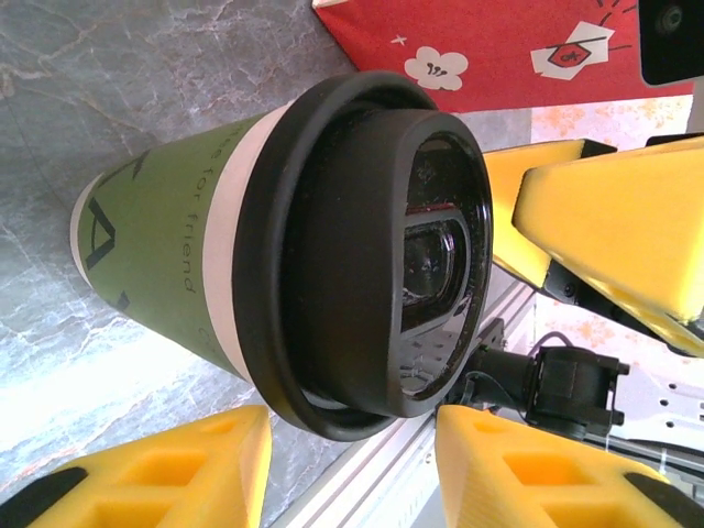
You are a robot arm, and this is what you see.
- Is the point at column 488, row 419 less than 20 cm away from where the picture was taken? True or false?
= true
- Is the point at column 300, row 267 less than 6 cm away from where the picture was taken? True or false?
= false
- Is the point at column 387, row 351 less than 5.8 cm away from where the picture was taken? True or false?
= false
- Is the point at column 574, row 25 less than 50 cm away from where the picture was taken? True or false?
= true
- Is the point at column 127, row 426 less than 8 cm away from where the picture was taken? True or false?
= false
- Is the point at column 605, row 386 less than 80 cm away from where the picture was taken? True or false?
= true
